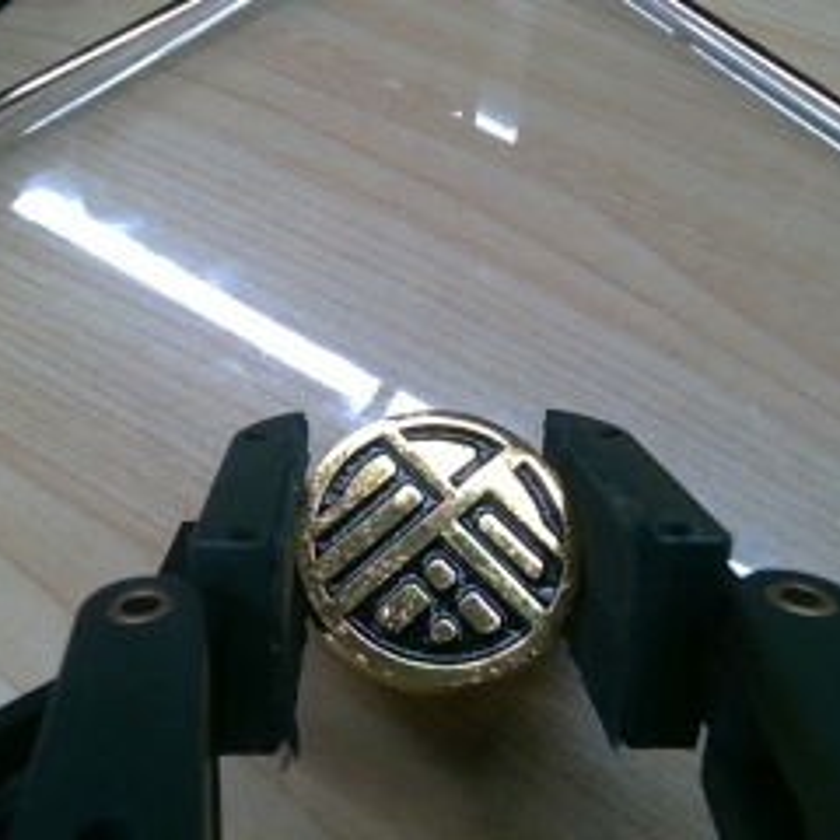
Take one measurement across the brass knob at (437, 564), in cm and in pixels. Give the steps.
True size ~ 3.0 cm
Endpoints: (437, 414), (437, 687)
Apparent size = 687 - 414 = 273 px
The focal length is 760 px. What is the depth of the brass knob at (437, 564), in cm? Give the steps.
Depth = focal length * true size / apparent size = 760 * 3.0 / 273 = 8.4 cm
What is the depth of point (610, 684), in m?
0.076
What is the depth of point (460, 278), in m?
0.138
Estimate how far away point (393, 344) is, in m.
0.132
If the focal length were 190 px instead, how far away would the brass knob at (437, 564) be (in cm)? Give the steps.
Depth = focal length * true size / apparent size = 190 * 3.0 / 273 = 2.1 cm
